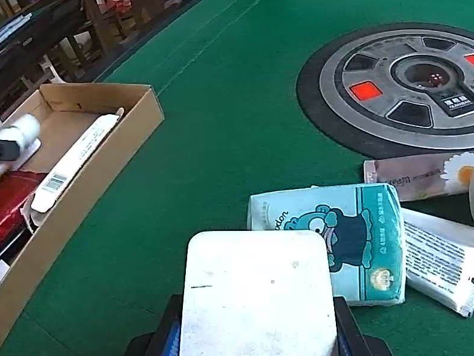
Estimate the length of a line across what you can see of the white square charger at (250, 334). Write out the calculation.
Actual size ≈ 4.5 cm
Edges: (179, 334), (338, 334)
Apparent size = 338 - 179 = 159 px
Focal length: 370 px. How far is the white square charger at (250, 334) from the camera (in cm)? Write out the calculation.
Depth = focal length × actual size / apparent size = 370 × 4.5 / 159 = 10.5 cm
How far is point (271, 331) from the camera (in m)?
0.099
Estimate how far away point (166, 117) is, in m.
0.339
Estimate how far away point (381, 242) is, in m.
0.161
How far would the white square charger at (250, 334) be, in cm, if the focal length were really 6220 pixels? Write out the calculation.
Depth = focal length × actual size / apparent size = 6220 × 4.5 / 159 = 176.0 cm
